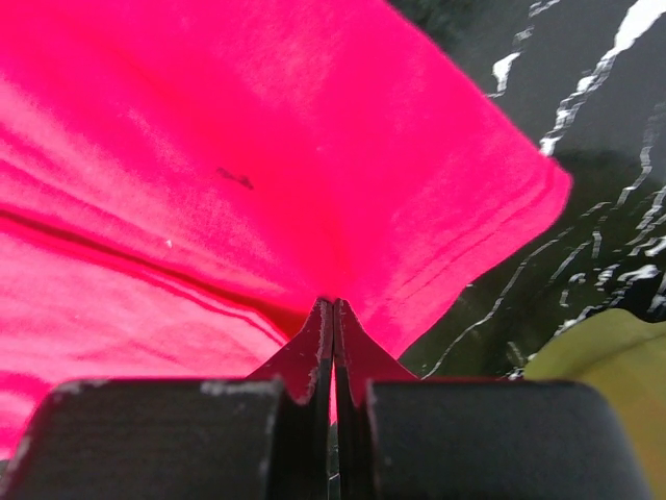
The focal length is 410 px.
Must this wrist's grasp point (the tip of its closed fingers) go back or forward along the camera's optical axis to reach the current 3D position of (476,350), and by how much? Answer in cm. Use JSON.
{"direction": "forward", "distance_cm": 7.5}

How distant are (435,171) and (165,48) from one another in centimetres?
9.2

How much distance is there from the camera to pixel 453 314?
0.660 ft

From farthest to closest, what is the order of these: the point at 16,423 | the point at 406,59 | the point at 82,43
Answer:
the point at 16,423 → the point at 406,59 → the point at 82,43

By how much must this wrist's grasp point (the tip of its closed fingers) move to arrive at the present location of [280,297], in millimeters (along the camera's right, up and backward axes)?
(-19, 4, -2)

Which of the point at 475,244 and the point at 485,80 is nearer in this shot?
the point at 485,80

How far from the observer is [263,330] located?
15.7cm

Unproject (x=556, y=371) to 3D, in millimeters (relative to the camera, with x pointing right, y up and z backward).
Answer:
(121, -65, -224)

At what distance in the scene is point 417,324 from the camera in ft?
0.566

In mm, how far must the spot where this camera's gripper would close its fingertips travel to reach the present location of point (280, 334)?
26

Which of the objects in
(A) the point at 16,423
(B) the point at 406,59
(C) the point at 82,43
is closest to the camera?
(C) the point at 82,43

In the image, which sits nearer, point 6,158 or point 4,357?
point 6,158

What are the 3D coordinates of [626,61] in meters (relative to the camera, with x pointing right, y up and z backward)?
(0.105, 0.070, -0.146)

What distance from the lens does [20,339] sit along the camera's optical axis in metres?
0.137

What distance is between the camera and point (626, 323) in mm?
217

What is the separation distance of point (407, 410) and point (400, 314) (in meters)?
0.137

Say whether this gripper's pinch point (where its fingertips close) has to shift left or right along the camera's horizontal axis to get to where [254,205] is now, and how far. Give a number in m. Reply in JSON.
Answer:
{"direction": "left", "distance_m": 0.026}

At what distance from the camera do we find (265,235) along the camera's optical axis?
14.0 centimetres

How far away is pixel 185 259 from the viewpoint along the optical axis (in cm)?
13.8

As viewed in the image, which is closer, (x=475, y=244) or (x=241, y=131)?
(x=241, y=131)

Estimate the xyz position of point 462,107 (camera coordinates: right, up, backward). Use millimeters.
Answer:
(42, 49, -137)

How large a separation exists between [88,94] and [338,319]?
93 millimetres

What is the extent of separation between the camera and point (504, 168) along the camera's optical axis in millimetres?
147

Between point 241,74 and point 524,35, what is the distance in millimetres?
92

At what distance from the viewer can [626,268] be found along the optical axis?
0.699 ft

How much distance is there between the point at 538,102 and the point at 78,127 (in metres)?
0.151

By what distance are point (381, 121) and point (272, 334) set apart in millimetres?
88
